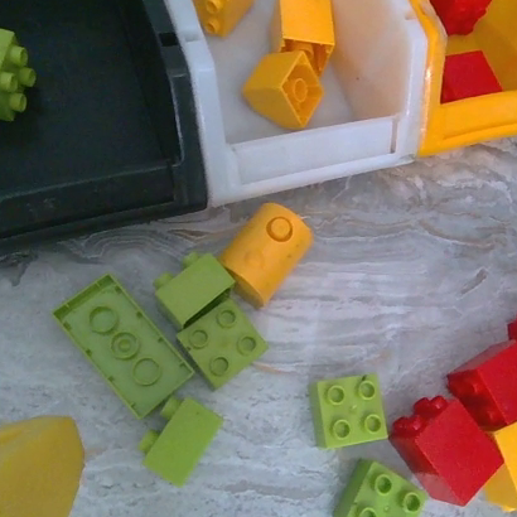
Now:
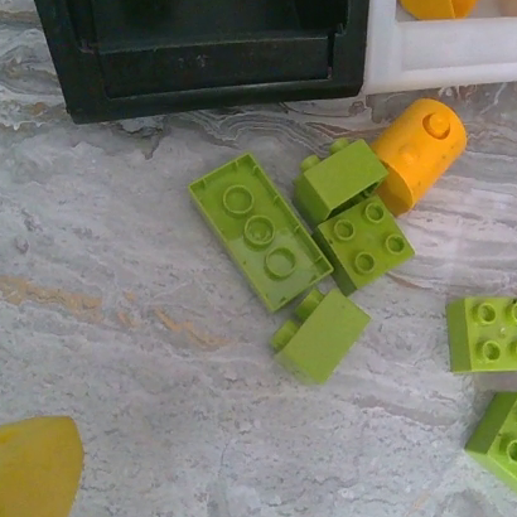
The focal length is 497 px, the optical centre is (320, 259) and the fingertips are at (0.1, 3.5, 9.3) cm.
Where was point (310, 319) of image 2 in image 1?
[167, 428]
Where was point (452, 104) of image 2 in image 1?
[303, 197]
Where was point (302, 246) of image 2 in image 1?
[165, 353]
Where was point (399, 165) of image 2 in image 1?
[245, 272]
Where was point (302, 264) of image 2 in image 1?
[165, 370]
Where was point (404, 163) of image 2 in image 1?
[250, 268]
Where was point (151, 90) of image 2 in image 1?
[4, 234]
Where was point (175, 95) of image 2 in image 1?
[28, 235]
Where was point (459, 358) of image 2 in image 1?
[319, 435]
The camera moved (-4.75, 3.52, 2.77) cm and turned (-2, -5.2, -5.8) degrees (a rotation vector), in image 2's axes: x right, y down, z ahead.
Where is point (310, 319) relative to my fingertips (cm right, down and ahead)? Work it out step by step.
Same point in image 1: (167, 428)
Lens distortion: small
Without the rotation = (167, 428) rotated by (2, 5.2, 5.8) degrees = (202, 392)
Parallax in x = 202 − 310 = -108 px
Pixels from centre = 202 − 320 = -118 px
Depth = (focal length × move right − pixels from centre × move ahead) ÷ parallax = (497 × (-4.75) − (-118) × 2.77) ÷ (-108) = (-2360.75 − (-326.86)) ÷ (-108) = -2033.89 ÷ (-108) = 18.8 cm
Right of the camera = (x − centre x) × depth ÷ focal length = (310 − 320) × 18.8 ÷ 497 = -0.4 cm
Down from the camera = (y − centre y) × depth ÷ focal length = (319 − 259) × 18.8 ÷ 497 = 2.3 cm
From the fingertips = (right, down, depth) − fingertips = (-0.4, 2.3, 18.8) − (0.1, 3.5, 9.3) = (-0.5, -1.2, 9.5) cm
Would the fingertips close on that exact spot? no
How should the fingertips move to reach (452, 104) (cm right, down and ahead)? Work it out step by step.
Same point in image 1: (303, 197)
Lens distortion: small
Without the rotation = (303, 197) rotated by (2, 5.2, 5.8) degrees = (355, 180)
Parallax in x = 355 − 452 = -97 px
Pixels from centre = 355 − 320 = 35 px
Depth = (focal length × move right − pixels from centre × move ahead) ÷ parallax = (497 × (-4.75) − 35 × 2.77) ÷ (-97) = (-2360.75 − 96.95) ÷ (-97) = -2457.7 ÷ (-97) = 25.3 cm
Right of the camera = (x − centre x) × depth ÷ focal length = (452 − 320) × 25.3 ÷ 497 = 6.7 cm
Down from the camera = (y − centre y) × depth ÷ focal length = (104 − 259) × 25.3 ÷ 497 = -7.9 cm
From the fingertips = (right, down, depth) − fingertips = (6.7, -7.9, 25.3) − (0.1, 3.5, 9.3) = (6.6, -11.4, 16.0) cm
Would the fingertips close on that exact spot? no
